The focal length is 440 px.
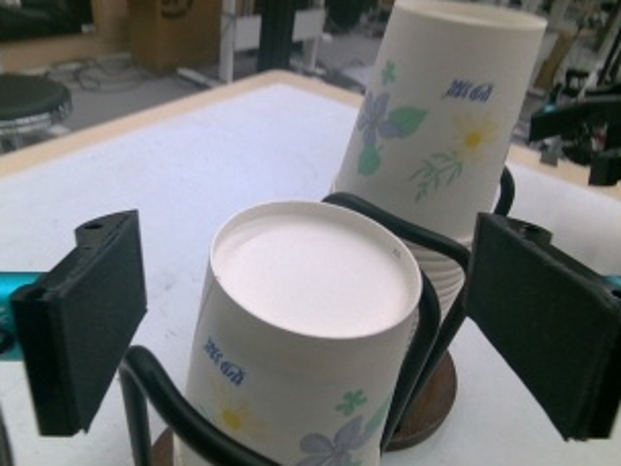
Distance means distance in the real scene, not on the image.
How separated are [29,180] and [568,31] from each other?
11.385 ft

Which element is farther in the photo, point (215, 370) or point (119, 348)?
point (215, 370)

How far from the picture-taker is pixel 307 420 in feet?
0.375

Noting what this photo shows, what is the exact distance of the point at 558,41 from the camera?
303.1 cm

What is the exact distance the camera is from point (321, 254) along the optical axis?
0.135m

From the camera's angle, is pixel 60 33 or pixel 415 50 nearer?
pixel 415 50

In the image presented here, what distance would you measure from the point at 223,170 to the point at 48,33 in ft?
8.131

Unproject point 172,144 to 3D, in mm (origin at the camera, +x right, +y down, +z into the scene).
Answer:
(-149, -96, 464)

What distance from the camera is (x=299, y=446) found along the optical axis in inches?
4.64

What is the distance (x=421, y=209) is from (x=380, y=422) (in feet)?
0.259

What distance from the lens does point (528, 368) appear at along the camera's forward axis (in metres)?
0.087

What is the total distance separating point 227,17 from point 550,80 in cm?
224.5

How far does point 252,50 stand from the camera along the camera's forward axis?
256.1cm

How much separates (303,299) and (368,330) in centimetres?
1.8

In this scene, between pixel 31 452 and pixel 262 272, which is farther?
pixel 31 452

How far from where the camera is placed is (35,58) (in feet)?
7.349

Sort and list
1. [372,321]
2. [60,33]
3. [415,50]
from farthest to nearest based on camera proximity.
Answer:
[60,33]
[415,50]
[372,321]

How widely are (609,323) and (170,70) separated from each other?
2734 mm

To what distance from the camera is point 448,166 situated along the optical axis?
0.166m

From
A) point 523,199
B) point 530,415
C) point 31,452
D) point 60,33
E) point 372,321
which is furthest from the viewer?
point 60,33

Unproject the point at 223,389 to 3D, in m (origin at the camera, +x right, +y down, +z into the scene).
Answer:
(-0.024, 0.042, 0.118)

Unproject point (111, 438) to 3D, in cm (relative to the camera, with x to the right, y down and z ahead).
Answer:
(-9.8, 10.1, 20.8)

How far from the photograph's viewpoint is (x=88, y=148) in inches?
16.88
